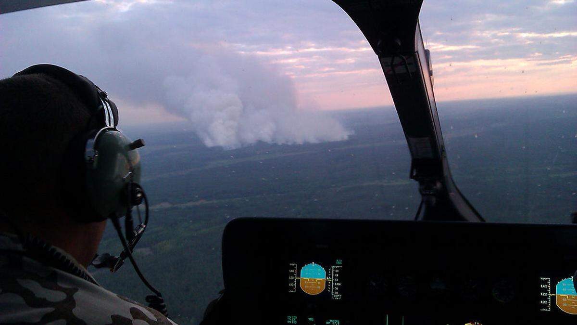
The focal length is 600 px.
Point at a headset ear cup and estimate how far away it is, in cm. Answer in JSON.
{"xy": [77, 180], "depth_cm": 66.7}
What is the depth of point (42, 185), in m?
0.64
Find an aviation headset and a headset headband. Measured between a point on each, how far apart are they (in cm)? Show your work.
Aviation headset: at (98, 178), depth ≈ 72.5 cm
Headset headband: at (80, 91), depth ≈ 70.8 cm
Difference in the image plane ≈ 10.5 cm
Depth difference = 72.5 - 70.8 = 1.7 cm
Straight-line distance = √(difference in the image plane² + depth difference²) = √(10.5² + 1.7²) = 10.6 cm
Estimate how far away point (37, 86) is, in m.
0.66
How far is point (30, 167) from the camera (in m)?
0.63
